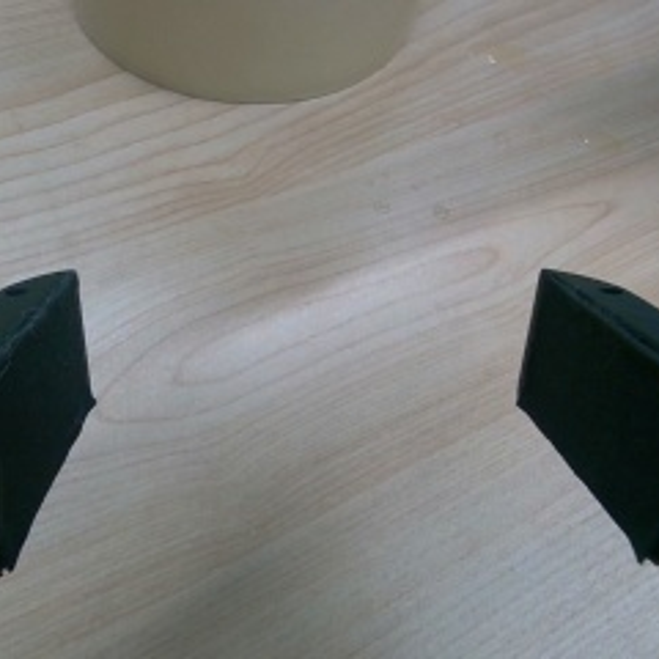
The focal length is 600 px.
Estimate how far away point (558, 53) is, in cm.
23.3
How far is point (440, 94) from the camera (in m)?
0.215
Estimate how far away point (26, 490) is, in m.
0.077
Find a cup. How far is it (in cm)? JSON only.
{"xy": [237, 50], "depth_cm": 18.6}
